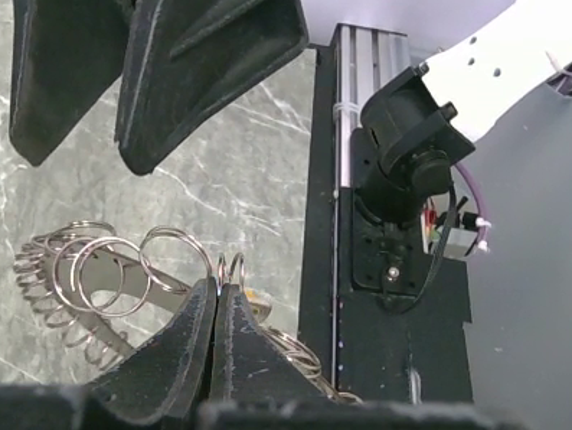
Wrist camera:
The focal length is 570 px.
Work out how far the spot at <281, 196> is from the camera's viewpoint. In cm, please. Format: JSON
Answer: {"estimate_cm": 56.6}
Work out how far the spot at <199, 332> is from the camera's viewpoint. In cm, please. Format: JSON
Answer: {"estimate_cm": 10.5}
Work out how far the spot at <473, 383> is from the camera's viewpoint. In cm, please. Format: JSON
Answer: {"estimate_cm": 48.6}
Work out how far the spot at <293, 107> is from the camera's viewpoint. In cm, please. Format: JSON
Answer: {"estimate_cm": 64.6}
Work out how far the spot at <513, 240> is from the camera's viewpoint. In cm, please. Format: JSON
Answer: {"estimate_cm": 59.0}
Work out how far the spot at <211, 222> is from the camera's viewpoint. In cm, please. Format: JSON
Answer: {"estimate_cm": 53.2}
